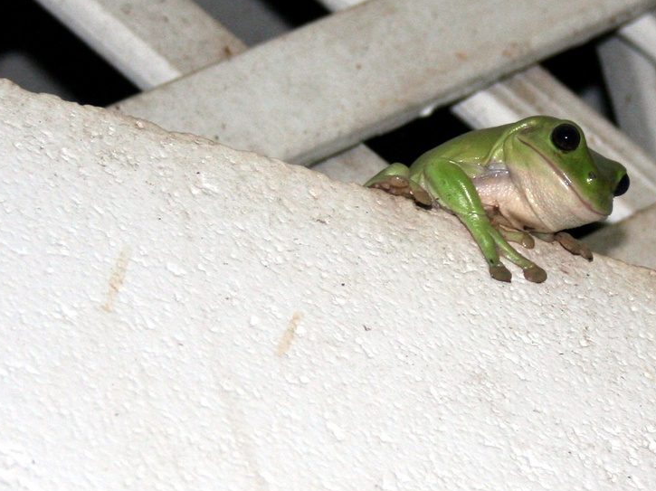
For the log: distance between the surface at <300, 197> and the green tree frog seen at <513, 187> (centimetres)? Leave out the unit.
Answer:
7.2
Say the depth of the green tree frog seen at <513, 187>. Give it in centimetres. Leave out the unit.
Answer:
61.9
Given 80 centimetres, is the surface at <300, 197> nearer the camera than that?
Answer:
yes
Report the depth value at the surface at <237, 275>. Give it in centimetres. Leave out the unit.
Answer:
55.8
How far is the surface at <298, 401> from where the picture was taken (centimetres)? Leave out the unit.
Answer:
54.2
